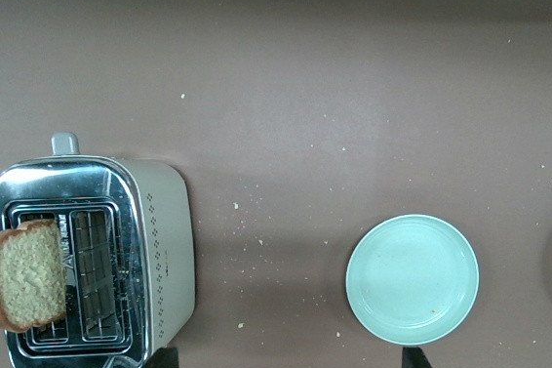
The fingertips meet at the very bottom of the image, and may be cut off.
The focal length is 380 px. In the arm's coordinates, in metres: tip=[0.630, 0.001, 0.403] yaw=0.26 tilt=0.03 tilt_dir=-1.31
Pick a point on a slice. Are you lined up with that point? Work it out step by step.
Slice: at (31, 252)
Where the gripper would land: (308, 221)
Error right in the image ≈ -0.273 m
Error up in the image ≈ 0.002 m
Image right, in the arm's axes = (cos(yaw), sin(yaw)) = (cos(0.26), sin(0.26)) = (0.966, 0.257)
Image up, in the arm's axes = (-sin(yaw), cos(yaw)) = (-0.257, 0.966)
Move = error right × image right + error up × image up = -0.273 × (0.966, 0.257) + 0.002 × (-0.257, 0.966) = (-0.264, -0.068) m
Goal = tip + move = (0.630, 0.001) + (-0.264, -0.068) = (0.366, -0.067) m
Distance to move = √((-0.264)² + (-0.068)²) = 0.273 m
Lined up (within 0.02 m)? 0.273 ≥ 0.02, so no
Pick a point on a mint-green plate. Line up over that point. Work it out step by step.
Mint-green plate: at (413, 270)
Where the gripper would land: (308, 221)
Error right in the image ≈ 0.157 m
Error up in the image ≈ -0.078 m
Image right, in the arm's axes = (cos(yaw), sin(yaw)) = (cos(0.26), sin(0.26)) = (0.966, 0.257)
Image up, in the arm's axes = (-sin(yaw), cos(yaw)) = (-0.257, 0.966)
Move = error right × image right + error up × image up = 0.157 × (0.966, 0.257) + (-0.078) × (-0.257, 0.966) = (0.172, -0.035) m
Goal = tip + move = (0.630, 0.001) + (0.172, -0.035) = (0.802, -0.034) m
Distance to move = √(0.172² + (-0.035)²) = 0.176 m
Lined up before moving (within 0.02 m)? 0.176 ≥ 0.02, so no
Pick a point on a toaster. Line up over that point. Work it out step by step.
Toaster: at (120, 212)
Where the gripper would land: (308, 221)
Error right in the image ≈ -0.188 m
Error up in the image ≈ 0.040 m
Image right, in the arm's axes = (cos(yaw), sin(yaw)) = (cos(0.26), sin(0.26)) = (0.966, 0.257)
Image up, in the arm's axes = (-sin(yaw), cos(yaw)) = (-0.257, 0.966)
Move = error right × image right + error up × image up = -0.188 × (0.966, 0.257) + 0.040 × (-0.257, 0.966) = (-0.192, -0.010) m
Goal = tip + move = (0.630, 0.001) + (-0.192, -0.010) = (0.438, -0.009) m
Distance to move = √((-0.192)² + (-0.010)²) = 0.192 m
Lined up before moving (within 0.02 m)? 0.192 ≥ 0.02, so no
